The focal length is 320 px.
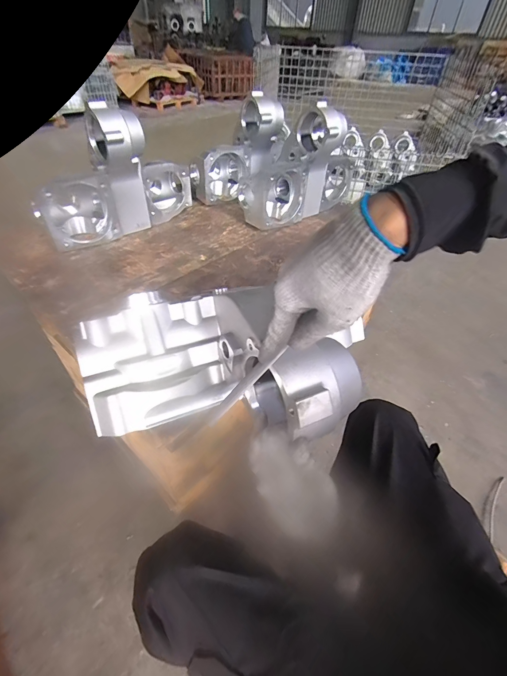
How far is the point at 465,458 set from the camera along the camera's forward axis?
111.0cm

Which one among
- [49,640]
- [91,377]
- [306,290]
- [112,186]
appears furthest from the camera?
[112,186]

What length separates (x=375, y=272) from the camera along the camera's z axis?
0.24 metres

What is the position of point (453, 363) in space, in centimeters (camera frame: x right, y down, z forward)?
(80.6, 10.3, 127.3)

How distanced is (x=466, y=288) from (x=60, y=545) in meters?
2.09

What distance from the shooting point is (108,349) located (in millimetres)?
424

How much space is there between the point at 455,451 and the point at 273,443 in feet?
3.58

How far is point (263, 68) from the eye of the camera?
189.1 centimetres

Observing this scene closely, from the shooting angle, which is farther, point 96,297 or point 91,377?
point 96,297

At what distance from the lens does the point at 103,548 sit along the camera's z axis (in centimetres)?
80.4

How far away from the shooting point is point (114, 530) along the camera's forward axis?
33.21 inches

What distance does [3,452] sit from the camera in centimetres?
91.8

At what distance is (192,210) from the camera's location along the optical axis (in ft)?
3.86

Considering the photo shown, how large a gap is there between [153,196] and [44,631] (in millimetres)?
1211

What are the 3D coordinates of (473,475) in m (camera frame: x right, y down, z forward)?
(0.763, 0.475, 1.094)

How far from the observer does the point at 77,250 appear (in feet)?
3.06

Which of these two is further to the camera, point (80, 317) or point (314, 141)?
point (314, 141)

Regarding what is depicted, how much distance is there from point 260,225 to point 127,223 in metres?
0.43

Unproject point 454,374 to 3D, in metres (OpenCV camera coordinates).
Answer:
(0.789, 0.143, 1.240)

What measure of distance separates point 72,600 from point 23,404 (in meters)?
0.59

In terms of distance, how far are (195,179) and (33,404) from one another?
0.96 meters

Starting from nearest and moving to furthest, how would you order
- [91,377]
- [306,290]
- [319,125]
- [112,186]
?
[306,290]
[91,377]
[112,186]
[319,125]

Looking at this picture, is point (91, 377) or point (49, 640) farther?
point (49, 640)
